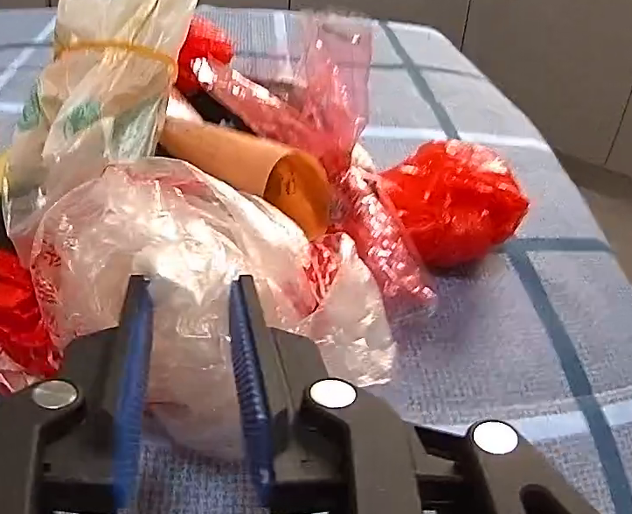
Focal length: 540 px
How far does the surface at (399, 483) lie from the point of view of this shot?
Close to 66 millimeters.

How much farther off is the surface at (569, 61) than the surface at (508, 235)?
The surface at (569, 61) is farther by 823 millimeters.

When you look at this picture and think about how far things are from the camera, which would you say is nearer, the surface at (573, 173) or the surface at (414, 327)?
It's the surface at (414, 327).

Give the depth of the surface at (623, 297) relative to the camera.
It's 249 millimeters away.

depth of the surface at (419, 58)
The depth is 439 millimeters.

